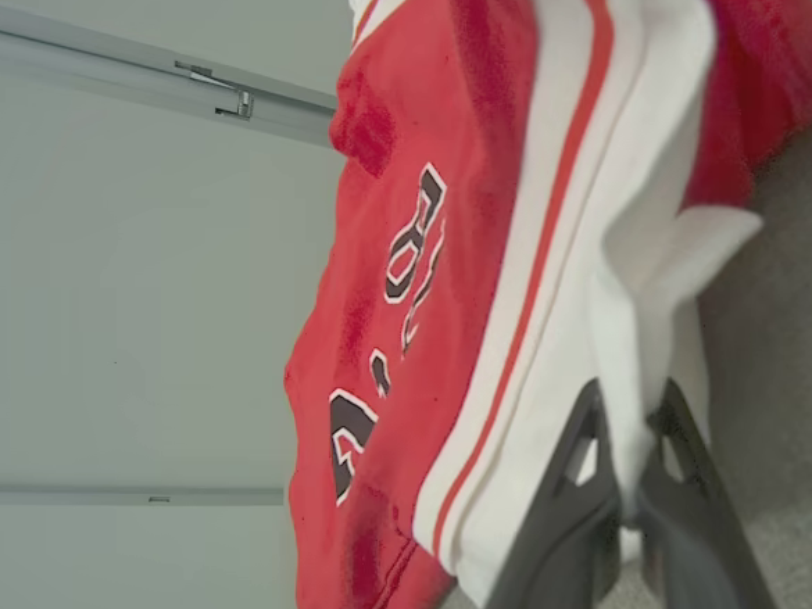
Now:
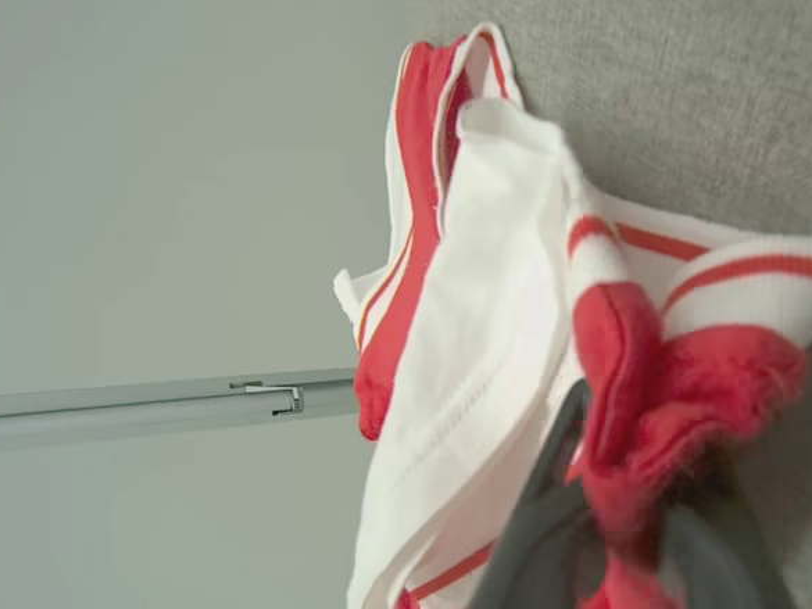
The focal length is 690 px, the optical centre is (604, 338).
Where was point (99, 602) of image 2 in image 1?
out of view
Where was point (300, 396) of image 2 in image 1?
[249, 101]
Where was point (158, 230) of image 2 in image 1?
out of view
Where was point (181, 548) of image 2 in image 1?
[83, 219]
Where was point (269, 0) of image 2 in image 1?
out of view
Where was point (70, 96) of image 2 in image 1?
out of view
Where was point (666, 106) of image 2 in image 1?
out of view
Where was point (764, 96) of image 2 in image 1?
out of view
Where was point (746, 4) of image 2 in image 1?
out of view
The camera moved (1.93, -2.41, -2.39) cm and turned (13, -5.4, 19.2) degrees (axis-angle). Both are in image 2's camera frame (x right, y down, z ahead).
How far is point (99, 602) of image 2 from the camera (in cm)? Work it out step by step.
Match in image 1: out of view, so can't triangulate
Depth by eye ≈ 73.8 cm
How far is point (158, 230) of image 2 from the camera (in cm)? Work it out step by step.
Match in image 1: out of view, so can't triangulate
Depth by eye ≈ 59.7 cm
